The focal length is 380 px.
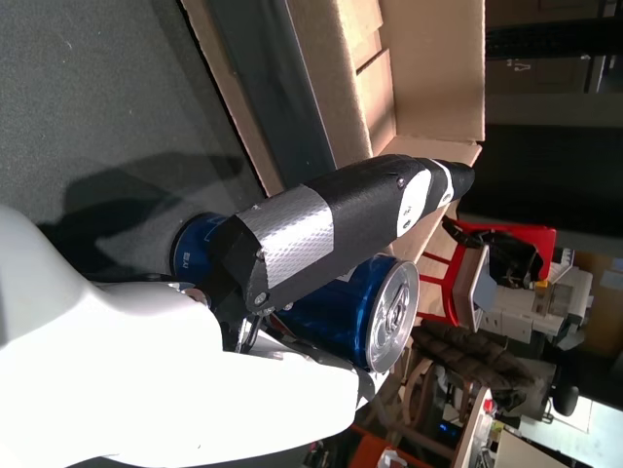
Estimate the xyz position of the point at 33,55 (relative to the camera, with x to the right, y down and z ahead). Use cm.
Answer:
(-11.1, -7.2, 15.0)

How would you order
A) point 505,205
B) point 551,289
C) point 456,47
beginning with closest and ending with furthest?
point 456,47 → point 505,205 → point 551,289

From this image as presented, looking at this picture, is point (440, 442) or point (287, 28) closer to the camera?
point (287, 28)

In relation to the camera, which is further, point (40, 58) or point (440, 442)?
point (440, 442)

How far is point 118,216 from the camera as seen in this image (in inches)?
7.53

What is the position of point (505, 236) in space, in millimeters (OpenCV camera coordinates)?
(911, 1, 1816)

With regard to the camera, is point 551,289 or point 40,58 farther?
point 551,289

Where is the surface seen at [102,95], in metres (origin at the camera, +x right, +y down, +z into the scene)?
(-0.097, -0.065, 0.174)

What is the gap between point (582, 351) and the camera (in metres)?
4.120

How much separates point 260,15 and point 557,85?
255.8 centimetres

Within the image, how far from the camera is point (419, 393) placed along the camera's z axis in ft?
7.020

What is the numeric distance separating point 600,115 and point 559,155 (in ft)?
1.191

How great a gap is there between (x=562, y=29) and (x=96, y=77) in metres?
0.642

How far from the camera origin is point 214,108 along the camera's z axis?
226mm

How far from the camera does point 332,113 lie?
19.0 centimetres

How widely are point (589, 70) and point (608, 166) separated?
626mm

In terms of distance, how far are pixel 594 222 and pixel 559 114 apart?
93.7cm

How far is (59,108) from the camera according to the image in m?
0.161

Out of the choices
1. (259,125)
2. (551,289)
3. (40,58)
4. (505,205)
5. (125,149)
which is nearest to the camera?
(40,58)

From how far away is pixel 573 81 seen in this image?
210.4cm

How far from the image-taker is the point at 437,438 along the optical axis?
2.114m

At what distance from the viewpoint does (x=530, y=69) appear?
2.163 meters

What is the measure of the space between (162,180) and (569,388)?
3.451 meters
